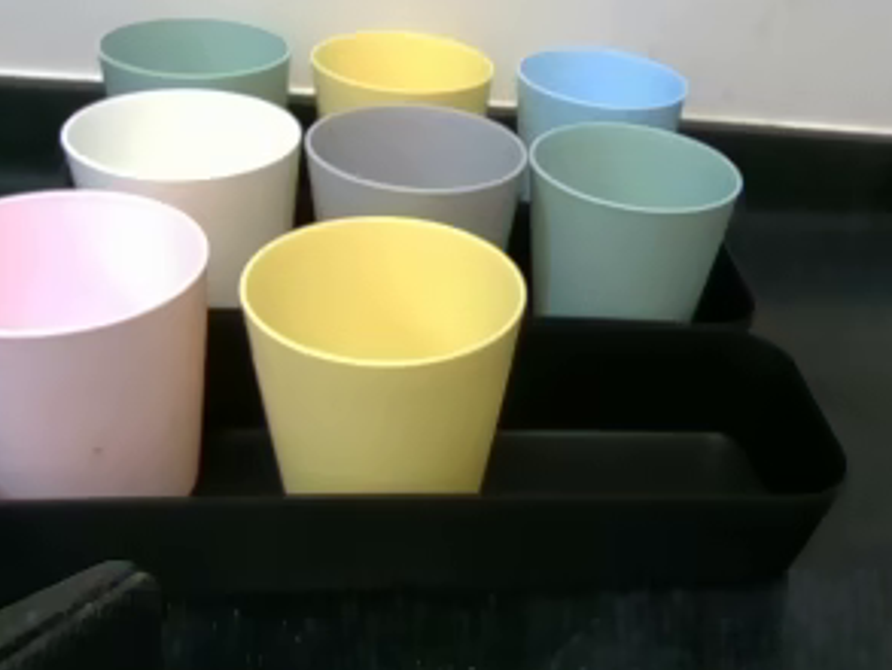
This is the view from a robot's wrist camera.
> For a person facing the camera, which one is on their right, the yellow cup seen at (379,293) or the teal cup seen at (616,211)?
the yellow cup
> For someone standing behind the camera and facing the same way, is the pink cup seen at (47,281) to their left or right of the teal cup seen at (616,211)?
left
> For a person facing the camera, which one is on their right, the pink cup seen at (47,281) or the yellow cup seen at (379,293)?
the pink cup
